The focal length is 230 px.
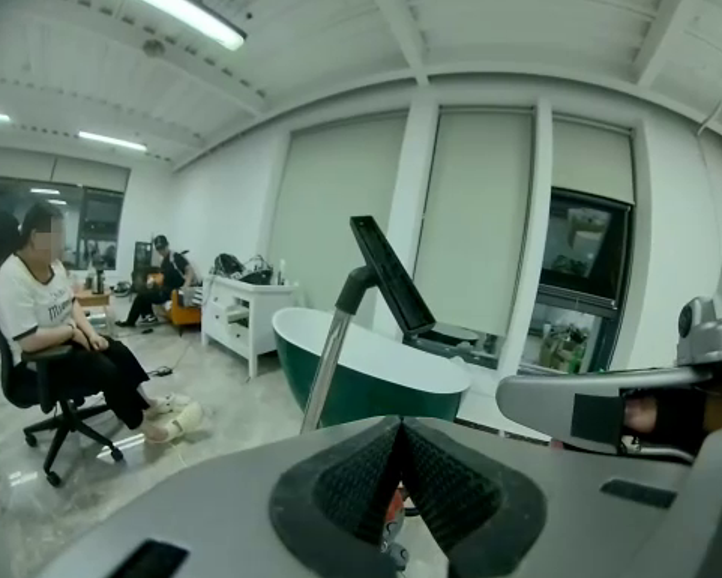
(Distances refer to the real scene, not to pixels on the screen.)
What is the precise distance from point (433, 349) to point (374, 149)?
1.925 m

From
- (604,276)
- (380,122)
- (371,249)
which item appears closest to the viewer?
(371,249)

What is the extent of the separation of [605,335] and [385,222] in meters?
1.990

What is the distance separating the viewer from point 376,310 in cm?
174.4

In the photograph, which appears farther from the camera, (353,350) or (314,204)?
(314,204)

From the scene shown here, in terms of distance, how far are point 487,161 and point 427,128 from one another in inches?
21.51

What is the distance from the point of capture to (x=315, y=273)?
2228 mm

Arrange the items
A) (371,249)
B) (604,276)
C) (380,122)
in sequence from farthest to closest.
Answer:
(380,122), (604,276), (371,249)

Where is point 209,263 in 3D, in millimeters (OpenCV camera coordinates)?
(-2147, -379, 2996)

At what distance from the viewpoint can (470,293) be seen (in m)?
1.531

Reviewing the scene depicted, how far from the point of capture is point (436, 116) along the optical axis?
5.284 feet

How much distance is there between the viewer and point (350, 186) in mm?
2066

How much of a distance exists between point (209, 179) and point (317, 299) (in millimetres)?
2878

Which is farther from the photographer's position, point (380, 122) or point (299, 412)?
point (380, 122)

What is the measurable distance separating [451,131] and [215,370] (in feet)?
9.358

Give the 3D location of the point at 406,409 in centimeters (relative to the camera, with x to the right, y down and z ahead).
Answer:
(21.0, 59.5, 101.1)

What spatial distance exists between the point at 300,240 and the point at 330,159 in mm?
884

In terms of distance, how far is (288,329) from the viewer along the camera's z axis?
145.1 cm

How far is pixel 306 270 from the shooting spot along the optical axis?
7.489 ft

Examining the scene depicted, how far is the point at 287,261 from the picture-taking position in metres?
2.422

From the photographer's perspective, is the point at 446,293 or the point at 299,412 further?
the point at 446,293

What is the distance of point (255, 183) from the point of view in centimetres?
254.2

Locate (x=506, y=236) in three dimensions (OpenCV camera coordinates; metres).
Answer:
(1.025, -0.397, 1.400)
